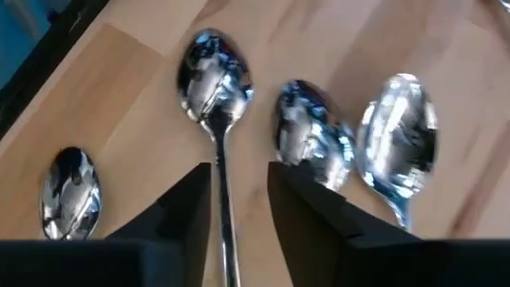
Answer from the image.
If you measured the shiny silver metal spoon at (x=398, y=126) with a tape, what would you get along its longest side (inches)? Around 2.7 inches
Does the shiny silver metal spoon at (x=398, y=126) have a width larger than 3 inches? No
